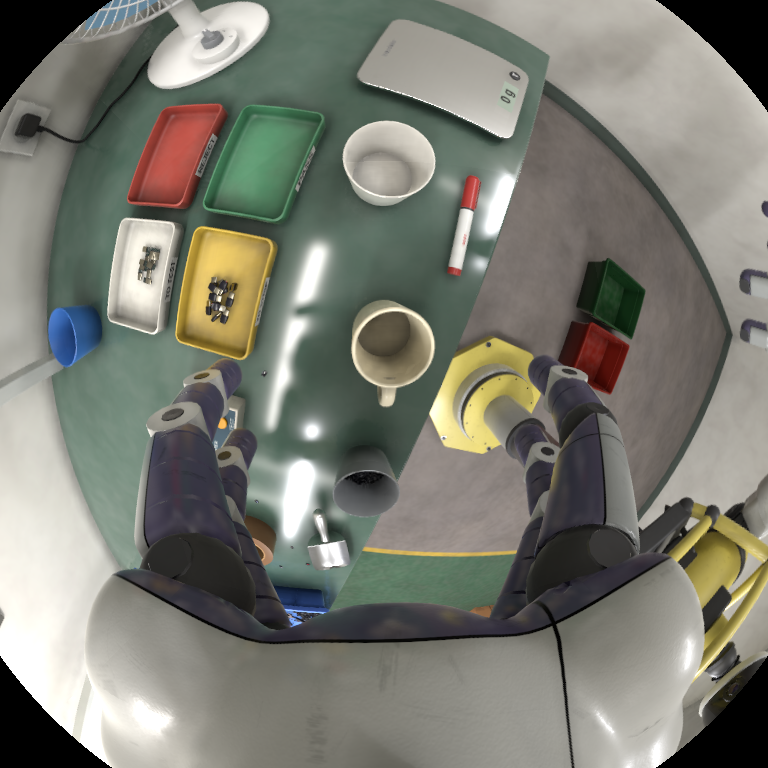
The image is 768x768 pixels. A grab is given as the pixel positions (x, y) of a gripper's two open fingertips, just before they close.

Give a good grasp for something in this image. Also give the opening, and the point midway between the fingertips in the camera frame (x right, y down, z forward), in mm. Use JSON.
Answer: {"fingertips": [[304, 519], [340, 523]], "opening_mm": 66, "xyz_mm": [-110, 246, 460]}

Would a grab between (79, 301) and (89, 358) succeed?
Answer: Yes

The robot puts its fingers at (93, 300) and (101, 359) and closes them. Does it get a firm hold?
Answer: No

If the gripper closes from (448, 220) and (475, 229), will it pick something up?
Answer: Yes

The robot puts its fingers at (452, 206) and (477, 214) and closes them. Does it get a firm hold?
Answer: Yes

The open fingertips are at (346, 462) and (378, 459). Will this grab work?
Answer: No

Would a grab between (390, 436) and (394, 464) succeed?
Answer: No

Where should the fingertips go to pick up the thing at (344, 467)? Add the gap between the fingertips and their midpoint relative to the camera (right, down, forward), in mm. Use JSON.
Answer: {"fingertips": [[331, 463], [396, 459]], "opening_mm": 90, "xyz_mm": [-28, 107, 379]}

